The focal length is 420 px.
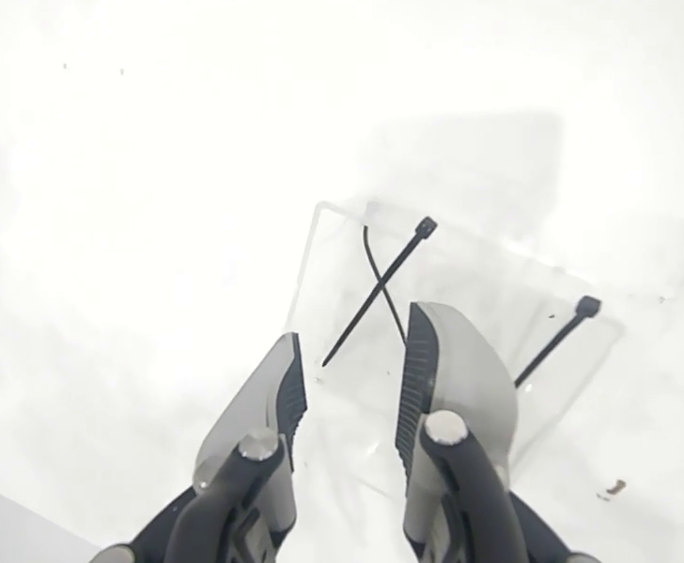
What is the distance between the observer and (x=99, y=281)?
0.237 metres

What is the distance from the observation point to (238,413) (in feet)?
0.314

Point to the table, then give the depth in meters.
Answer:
(133, 103), 0.201 meters

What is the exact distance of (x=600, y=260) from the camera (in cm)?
14.2

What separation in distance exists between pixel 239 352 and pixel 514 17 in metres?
0.173

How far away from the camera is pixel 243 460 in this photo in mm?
82

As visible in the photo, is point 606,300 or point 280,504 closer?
point 280,504

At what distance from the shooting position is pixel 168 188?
20.5 centimetres

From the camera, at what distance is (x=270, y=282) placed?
194mm

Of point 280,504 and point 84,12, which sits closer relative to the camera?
point 280,504

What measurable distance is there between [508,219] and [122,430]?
0.256m

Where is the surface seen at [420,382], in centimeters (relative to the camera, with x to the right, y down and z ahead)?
(1.9, 2.5, 9.9)

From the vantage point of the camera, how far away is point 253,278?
197mm

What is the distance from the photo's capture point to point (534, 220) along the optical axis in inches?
5.81

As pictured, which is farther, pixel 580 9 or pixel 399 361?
pixel 399 361

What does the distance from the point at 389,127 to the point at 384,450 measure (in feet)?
0.457

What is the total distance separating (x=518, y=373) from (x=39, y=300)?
0.898 feet

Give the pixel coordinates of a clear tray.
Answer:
[489,282]

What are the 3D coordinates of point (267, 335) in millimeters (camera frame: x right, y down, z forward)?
(-36, 28, 201)
